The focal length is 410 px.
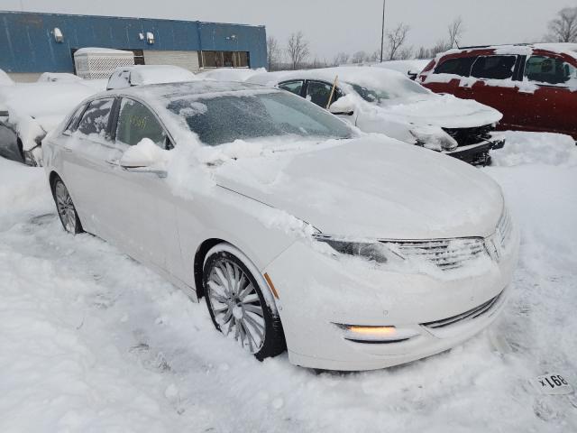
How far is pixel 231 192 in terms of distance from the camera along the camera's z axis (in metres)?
2.37

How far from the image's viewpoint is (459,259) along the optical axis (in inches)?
80.4

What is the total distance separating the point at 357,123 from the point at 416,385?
3.88 meters

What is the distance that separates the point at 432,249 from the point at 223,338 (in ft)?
4.67

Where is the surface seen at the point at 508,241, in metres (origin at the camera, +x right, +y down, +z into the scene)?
(1.27, 0.14, 2.38)

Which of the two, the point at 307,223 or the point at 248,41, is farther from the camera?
the point at 248,41

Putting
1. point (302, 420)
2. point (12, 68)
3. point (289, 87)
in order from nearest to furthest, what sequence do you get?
1. point (302, 420)
2. point (289, 87)
3. point (12, 68)

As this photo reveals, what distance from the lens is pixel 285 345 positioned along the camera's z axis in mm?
2332

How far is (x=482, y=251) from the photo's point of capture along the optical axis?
2.14 meters

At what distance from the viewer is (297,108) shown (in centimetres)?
357

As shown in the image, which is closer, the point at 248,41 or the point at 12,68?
the point at 12,68

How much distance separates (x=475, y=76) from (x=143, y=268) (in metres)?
6.58

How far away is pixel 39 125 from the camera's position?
243 inches

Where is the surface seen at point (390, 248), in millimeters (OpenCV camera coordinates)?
(487, 152, 1964)

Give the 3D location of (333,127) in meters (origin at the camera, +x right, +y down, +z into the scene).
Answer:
(0.37, -0.74, 3.45)

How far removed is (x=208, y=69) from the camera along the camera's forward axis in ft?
108

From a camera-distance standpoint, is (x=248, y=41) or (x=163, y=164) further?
(x=248, y=41)

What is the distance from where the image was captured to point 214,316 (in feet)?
8.78

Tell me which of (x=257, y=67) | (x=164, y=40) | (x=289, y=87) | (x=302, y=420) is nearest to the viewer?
(x=302, y=420)

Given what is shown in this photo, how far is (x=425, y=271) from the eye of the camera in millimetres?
1943

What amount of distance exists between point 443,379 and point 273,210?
1.28m

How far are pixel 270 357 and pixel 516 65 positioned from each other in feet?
22.4

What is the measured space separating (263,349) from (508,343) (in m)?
1.46
